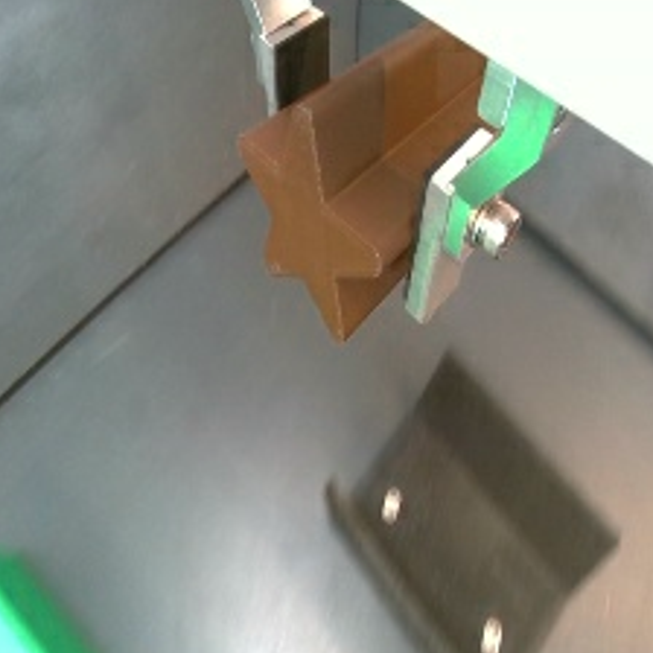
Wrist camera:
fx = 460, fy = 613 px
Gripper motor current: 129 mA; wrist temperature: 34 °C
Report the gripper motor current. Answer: 129 mA
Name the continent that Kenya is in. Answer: Africa
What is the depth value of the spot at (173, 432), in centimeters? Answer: 31.7 cm
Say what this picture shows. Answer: A brown star-shaped block is between two metal gripper fingers above a grey metal surface with a dark bracket on it.
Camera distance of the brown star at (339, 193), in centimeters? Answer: 11.7 cm
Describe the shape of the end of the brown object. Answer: It is shaped like a six-pointed star.
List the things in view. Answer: Brown star-shaped block, gripper fingers, dark bracket, screws, grey metal surface, green object
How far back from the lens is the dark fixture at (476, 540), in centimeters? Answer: 27.4 cm
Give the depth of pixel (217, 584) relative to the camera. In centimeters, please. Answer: 28.3 cm
